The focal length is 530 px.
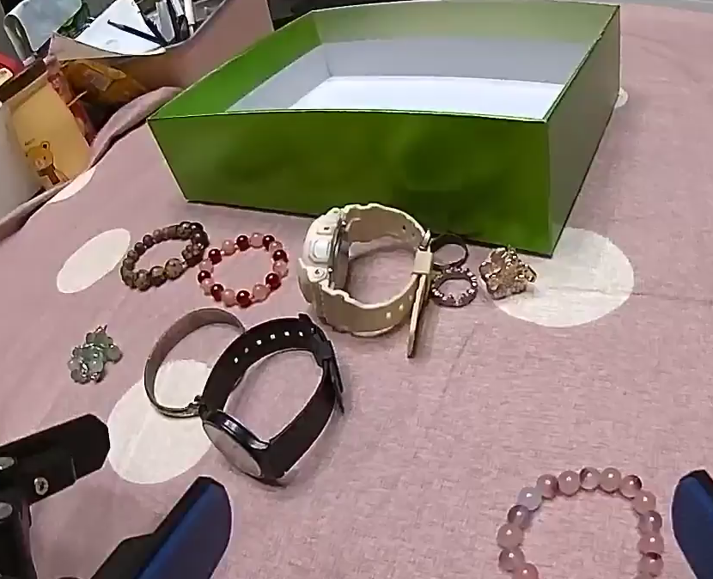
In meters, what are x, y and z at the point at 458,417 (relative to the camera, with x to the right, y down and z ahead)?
(0.039, 0.049, 0.197)

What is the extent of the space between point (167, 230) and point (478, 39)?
0.277 m

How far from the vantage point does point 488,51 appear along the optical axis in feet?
1.269

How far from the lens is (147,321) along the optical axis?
0.297 m

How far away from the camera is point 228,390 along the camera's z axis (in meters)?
0.226

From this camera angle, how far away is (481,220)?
251mm

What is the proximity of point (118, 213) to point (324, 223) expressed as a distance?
0.847 ft

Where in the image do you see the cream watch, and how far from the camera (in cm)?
(368,273), 27.1 cm

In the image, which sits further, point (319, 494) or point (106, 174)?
point (106, 174)

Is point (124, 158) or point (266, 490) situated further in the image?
point (124, 158)

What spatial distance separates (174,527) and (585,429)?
0.489 ft

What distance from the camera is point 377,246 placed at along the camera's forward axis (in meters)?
0.284

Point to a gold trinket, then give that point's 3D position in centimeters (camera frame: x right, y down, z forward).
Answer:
(509, 271), at (6.8, -0.9, 22.9)

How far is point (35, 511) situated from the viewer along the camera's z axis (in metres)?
0.219

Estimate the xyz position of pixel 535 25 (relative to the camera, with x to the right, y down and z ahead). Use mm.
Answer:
(126, -203, 348)

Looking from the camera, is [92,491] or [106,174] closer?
[92,491]

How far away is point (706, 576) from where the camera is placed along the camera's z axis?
0.247 feet

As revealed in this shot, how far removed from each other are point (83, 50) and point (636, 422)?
64.4cm

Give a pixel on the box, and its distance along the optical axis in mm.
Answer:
[376,157], 258 mm

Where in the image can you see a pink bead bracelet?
[582, 548]

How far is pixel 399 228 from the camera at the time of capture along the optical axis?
10.53 inches
